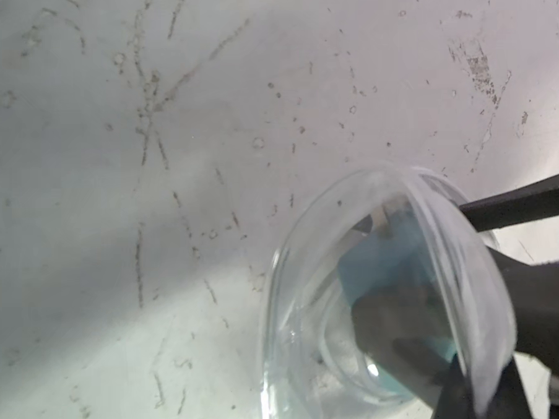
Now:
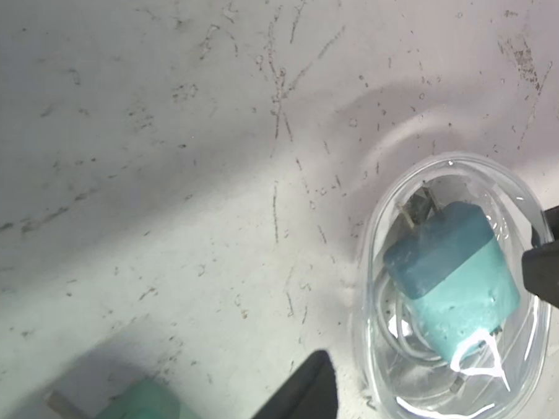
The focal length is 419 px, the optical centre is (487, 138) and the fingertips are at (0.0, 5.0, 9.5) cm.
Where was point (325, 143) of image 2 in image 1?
[218, 171]
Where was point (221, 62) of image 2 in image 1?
[57, 60]
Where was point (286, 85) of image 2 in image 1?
[161, 93]
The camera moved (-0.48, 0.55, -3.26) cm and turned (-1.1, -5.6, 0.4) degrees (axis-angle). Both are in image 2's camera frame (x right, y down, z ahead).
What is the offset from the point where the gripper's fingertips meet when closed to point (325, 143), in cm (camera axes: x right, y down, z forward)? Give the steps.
Same point in image 1: (218, 171)
Lens distortion: small
Corrected for the turn = (218, 171) rotated by (1.1, 5.6, -0.4) degrees = (273, 163)
Parallax in x = 273 − 325 = -52 px
Pixels from centre = 273 − 487 = -214 px
Depth = (focal length × move right − pixels from centre × move ahead) ÷ parallax = (419 × (-0.48) − (-214) × (-3.26)) ÷ (-52) = (-201.12 − 697.64) ÷ (-52) = -898.76 ÷ (-52) = 17.3 cm
Right of the camera = (x − centre x) × depth ÷ focal length = (325 − 487) × 17.3 ÷ 419 = -6.7 cm
Down from the camera = (y − centre y) × depth ÷ focal length = (143 − 138) × 17.3 ÷ 419 = 0.2 cm
Offset = (right, down, depth) − fingertips = (-6.7, 0.2, 17.3) − (0.0, 5.0, 9.5) = (-6.7, -4.8, 7.8) cm
Would the fingertips close on that exact spot? no
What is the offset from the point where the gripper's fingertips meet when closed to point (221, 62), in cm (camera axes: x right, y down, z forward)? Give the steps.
Same point in image 1: (57, 60)
Lens distortion: small
Corrected for the turn = (57, 60) rotated by (1.1, 5.6, -0.4) degrees = (132, 61)
Parallax in x = 132 − 221 = -89 px
Pixels from centre = 132 − 487 = -355 px
Depth = (focal length × move right − pixels from centre × move ahead) ÷ parallax = (419 × (-0.48) − (-355) × (-3.26)) ÷ (-89) = (-201.12 − 1157.3) ÷ (-89) = -1358.42 ÷ (-89) = 15.3 cm
Right of the camera ≈ -9.7 cm
Down from the camera ≈ -2.6 cm
Offset = (right, down, depth) − fingertips = (-9.7, -2.6, 15.3) − (0.0, 5.0, 9.5) = (-9.7, -7.6, 5.8) cm
Would the fingertips close on that exact spot? no
